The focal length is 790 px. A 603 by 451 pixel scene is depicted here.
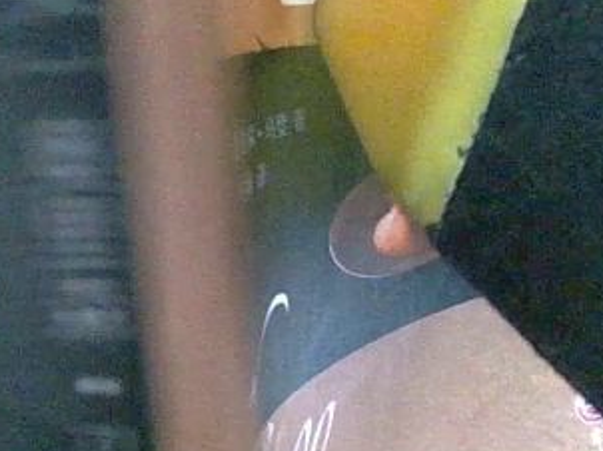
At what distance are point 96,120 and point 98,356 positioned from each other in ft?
0.05

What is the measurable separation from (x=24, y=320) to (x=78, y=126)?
0.01m

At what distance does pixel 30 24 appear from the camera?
0.143 feet

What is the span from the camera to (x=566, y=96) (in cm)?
6.5

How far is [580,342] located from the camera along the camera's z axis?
6.7 cm

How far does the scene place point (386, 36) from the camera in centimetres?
8.0

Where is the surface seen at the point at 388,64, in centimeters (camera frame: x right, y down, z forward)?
(0.8, -1.6, 7.9)

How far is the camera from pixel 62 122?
45 millimetres

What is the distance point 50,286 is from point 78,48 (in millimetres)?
14

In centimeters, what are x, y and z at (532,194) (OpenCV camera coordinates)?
(1.9, -0.3, 6.8)

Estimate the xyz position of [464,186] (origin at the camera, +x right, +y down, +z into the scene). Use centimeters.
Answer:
(1.4, -0.3, 7.2)

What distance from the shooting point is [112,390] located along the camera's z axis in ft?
0.16

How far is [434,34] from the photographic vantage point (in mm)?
73

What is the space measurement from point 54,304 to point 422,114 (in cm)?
4.0

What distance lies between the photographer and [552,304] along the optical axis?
0.07m

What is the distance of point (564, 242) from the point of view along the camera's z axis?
0.218ft
